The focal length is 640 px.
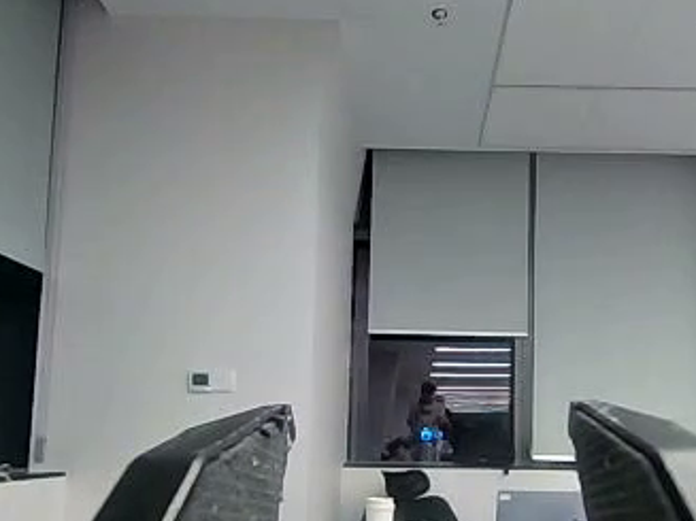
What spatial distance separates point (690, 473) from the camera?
0.063m

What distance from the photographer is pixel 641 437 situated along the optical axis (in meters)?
0.071

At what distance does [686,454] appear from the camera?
6.6cm

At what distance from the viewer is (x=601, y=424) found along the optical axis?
0.080 m
